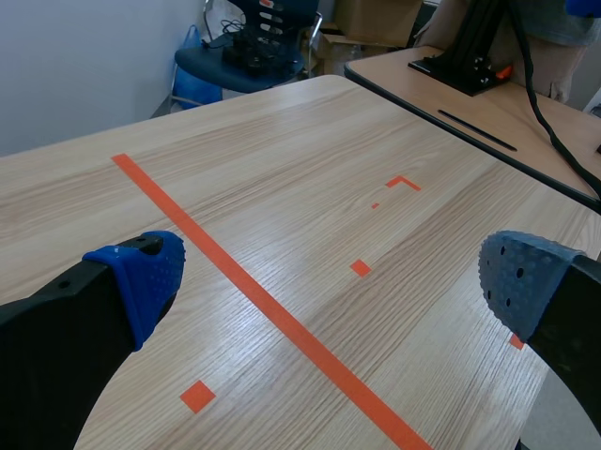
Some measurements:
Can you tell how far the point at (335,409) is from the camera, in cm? It's about 30.2 cm away.
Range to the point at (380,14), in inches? Close to 83.0 in.
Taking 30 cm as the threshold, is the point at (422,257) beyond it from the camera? yep
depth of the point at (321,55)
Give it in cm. Depth: 226.8 cm.
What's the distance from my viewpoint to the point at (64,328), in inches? That's 2.7 in.
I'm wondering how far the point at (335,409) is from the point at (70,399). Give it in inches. roughly 10.5 in
